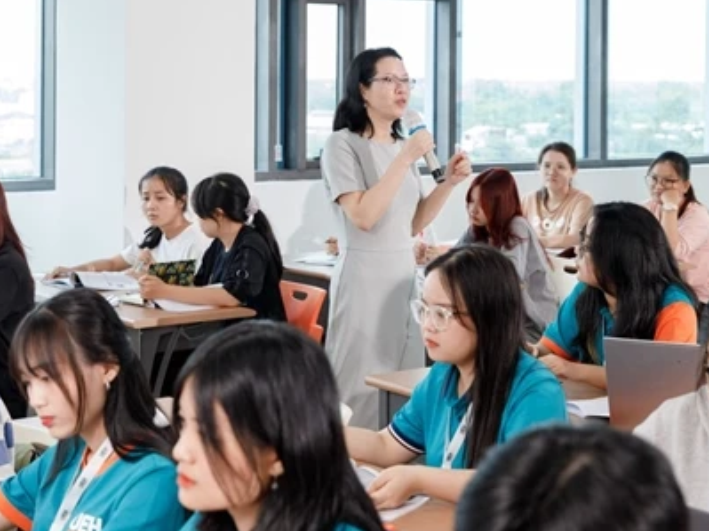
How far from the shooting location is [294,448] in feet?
5.41

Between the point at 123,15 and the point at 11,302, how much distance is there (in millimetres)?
2689

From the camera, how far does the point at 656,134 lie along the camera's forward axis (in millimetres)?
9777

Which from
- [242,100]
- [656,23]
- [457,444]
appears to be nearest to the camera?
[457,444]

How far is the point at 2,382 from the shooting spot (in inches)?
161

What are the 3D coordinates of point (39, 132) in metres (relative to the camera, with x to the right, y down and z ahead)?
(-1.62, -0.69, 7.17)

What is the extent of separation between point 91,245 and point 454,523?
230 inches

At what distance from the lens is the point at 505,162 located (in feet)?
29.4

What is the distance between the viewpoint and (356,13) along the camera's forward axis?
808 centimetres

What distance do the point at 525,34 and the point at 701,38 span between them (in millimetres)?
1716

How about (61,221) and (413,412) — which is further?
(61,221)

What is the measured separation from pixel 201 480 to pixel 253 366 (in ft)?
0.50

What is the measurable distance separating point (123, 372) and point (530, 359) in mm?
787

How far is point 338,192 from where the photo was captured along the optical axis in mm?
4452

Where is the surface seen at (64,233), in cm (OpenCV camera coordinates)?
(-145, -16, 698)

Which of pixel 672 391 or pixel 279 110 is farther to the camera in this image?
pixel 279 110

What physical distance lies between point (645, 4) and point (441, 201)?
222 inches

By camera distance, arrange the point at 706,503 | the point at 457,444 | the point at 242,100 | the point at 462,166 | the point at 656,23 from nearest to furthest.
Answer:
1. the point at 706,503
2. the point at 457,444
3. the point at 462,166
4. the point at 242,100
5. the point at 656,23

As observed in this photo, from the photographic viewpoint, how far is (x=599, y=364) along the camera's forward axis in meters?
3.66

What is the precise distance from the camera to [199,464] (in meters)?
1.67

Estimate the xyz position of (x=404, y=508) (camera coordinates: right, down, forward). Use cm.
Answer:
(9, 44, 252)

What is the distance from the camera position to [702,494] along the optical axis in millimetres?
2205

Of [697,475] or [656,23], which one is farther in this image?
[656,23]
